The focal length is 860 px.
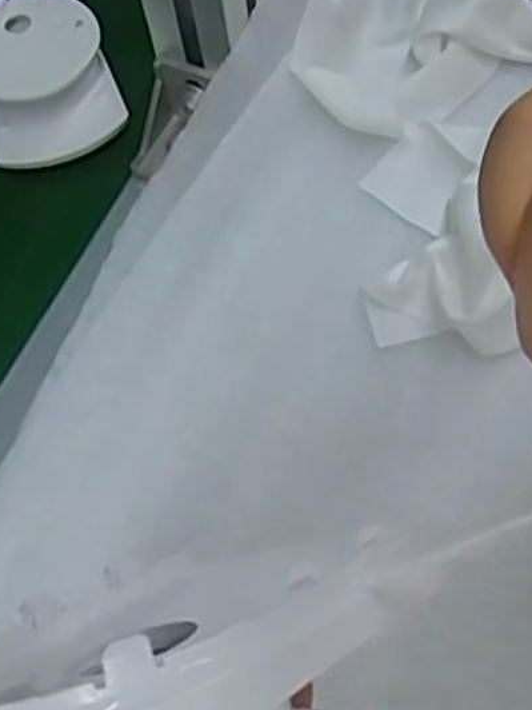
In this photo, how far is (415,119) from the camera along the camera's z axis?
14.07 inches

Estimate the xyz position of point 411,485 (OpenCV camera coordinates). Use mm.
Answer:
(52, 46, 312)

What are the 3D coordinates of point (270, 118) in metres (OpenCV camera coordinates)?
(0.001, -0.099, 0.352)

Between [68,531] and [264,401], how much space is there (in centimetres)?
7.8

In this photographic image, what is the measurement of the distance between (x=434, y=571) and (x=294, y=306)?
4.30 inches

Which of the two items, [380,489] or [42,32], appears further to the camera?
[42,32]

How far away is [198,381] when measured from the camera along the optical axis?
32.7cm

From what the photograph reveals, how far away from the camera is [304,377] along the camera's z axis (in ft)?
1.079

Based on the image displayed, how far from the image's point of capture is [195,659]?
4.46 inches

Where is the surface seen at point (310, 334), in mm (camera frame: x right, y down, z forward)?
(17, -8, 334)

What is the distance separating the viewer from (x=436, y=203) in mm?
346

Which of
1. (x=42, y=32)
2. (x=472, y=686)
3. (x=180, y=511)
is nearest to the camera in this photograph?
(x=472, y=686)

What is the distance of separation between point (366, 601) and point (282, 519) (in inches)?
7.06

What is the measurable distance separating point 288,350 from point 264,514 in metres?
0.061

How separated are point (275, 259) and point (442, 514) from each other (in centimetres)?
11.5

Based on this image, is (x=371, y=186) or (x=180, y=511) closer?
(x=180, y=511)

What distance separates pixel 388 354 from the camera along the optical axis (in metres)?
0.327

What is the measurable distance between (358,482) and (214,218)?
11.5 centimetres

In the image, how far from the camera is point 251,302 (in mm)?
336

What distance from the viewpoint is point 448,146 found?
0.349 metres

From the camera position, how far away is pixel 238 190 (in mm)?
343

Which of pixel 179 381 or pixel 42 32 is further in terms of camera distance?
pixel 42 32

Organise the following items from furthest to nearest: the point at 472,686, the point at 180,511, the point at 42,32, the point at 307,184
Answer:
the point at 42,32, the point at 307,184, the point at 180,511, the point at 472,686
